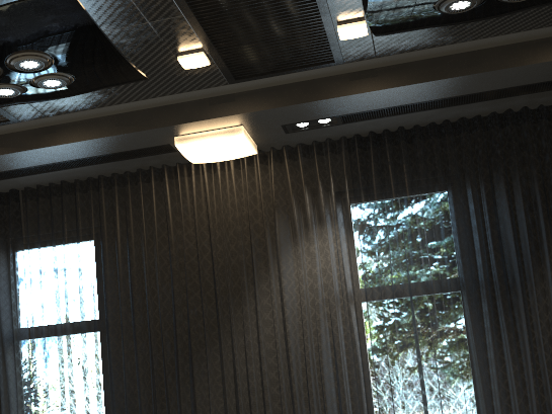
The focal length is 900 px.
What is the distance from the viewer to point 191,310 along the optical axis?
6.61 metres

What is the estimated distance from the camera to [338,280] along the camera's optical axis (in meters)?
6.55

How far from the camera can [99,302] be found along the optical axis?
267 inches

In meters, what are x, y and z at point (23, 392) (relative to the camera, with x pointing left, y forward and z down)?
(1.93, 6.67, 1.42)

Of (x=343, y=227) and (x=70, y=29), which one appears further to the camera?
(x=343, y=227)

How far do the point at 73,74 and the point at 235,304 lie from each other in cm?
269

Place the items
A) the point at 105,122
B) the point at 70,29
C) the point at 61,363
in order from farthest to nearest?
the point at 61,363 → the point at 105,122 → the point at 70,29

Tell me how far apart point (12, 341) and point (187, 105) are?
241 cm

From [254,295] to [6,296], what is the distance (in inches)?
79.9

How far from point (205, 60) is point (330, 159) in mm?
1568

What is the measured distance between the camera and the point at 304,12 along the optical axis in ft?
16.8

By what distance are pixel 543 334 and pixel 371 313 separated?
115cm

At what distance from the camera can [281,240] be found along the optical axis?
21.6 ft

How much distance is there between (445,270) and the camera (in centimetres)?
644

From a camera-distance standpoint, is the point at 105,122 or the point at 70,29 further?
the point at 105,122

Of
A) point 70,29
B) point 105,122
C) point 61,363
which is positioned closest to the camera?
point 70,29

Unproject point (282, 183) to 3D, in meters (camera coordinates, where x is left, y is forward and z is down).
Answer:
(-0.04, 6.76, -0.17)

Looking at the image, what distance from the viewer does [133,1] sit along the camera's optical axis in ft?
15.4

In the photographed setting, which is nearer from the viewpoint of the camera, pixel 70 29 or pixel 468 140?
pixel 70 29

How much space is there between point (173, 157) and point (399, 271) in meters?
1.89

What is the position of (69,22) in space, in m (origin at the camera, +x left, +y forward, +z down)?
(0.92, 4.00, -0.82)

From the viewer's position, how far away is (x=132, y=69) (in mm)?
4561

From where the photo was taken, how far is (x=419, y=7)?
4229mm
